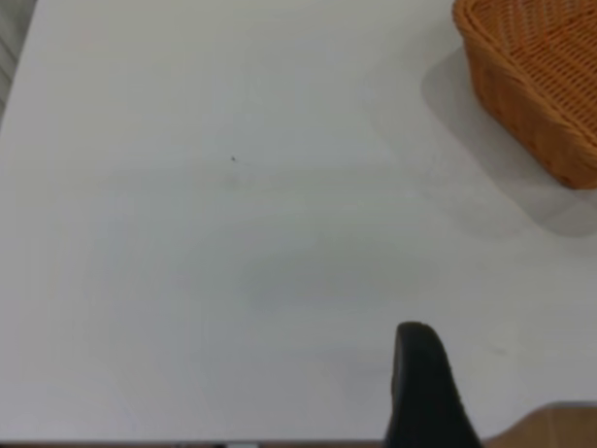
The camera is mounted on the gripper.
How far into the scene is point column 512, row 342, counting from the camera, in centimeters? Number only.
42.6
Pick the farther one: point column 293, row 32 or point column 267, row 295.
point column 293, row 32
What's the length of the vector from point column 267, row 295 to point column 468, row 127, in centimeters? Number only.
22.8
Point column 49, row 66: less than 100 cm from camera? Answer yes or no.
yes
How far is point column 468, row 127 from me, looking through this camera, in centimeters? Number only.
51.6
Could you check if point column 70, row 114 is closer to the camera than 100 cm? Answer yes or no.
yes
